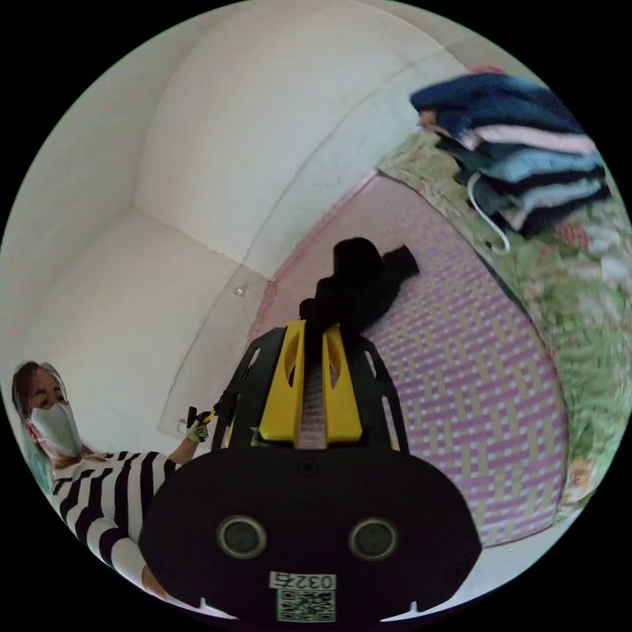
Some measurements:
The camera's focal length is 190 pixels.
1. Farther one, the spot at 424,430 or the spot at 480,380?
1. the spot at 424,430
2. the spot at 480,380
1
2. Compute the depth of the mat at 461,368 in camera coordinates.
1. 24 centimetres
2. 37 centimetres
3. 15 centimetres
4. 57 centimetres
1
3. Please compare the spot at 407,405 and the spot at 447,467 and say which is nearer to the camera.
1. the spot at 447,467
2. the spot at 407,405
1
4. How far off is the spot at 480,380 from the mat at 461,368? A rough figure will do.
4 centimetres
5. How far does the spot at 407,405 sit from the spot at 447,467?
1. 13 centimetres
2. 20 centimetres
1
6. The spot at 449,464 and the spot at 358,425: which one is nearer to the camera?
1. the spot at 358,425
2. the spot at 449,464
1
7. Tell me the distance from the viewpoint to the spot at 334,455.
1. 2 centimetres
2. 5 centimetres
2
